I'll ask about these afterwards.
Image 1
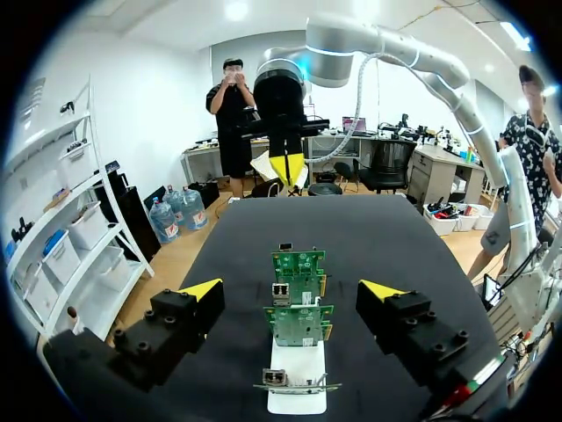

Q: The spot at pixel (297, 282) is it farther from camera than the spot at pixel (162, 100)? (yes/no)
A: No
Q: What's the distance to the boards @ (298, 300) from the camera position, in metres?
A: 0.271 m
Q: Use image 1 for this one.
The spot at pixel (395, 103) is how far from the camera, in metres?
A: 2.244 m
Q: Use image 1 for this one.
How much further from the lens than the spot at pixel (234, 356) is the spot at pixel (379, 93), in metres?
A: 2.019 m
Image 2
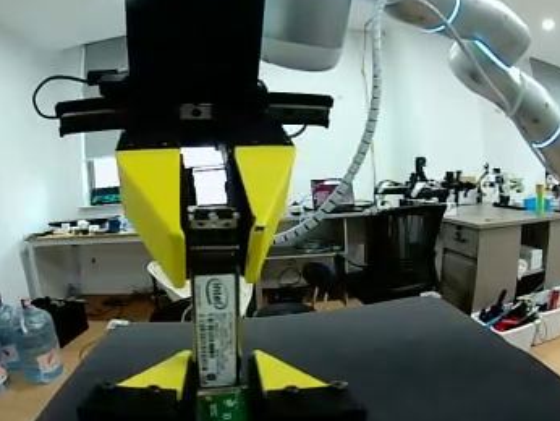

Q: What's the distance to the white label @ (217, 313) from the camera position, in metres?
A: 0.092 m
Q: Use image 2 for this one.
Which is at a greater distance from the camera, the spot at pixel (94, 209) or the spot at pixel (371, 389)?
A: The spot at pixel (94, 209)
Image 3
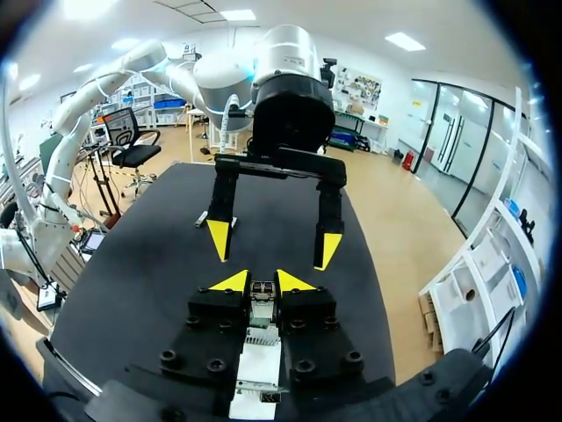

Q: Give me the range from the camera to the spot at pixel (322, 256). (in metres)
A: 0.166 m
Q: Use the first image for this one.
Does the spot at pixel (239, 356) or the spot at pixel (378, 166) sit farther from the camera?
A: The spot at pixel (378, 166)
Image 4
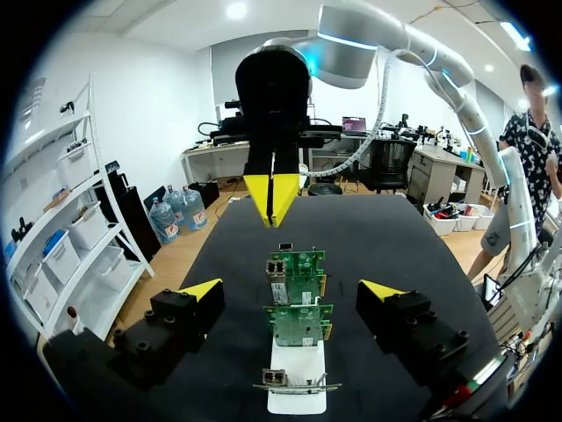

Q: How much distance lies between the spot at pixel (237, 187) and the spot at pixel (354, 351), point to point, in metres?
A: 2.861 m
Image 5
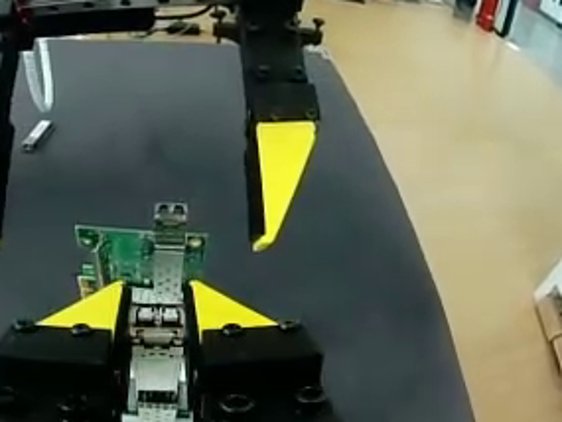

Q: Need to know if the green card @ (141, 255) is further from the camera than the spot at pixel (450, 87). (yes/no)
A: No
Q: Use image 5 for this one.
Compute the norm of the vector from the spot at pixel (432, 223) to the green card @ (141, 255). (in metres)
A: 1.495 m
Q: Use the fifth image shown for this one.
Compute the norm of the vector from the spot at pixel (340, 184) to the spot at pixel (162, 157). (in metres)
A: 0.202 m
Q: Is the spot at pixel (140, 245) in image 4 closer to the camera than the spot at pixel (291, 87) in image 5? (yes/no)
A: No
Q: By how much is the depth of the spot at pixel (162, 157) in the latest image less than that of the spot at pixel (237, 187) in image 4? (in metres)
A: 2.387 m
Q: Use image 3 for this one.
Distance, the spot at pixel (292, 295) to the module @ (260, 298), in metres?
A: 0.025 m
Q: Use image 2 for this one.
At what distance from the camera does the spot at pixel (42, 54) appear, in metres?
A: 2.394 m
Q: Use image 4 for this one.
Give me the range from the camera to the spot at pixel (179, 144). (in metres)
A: 2.244 m
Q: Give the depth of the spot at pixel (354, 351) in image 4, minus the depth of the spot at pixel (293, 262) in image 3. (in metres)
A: -0.159 m
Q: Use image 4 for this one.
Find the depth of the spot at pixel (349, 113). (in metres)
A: 2.562 m
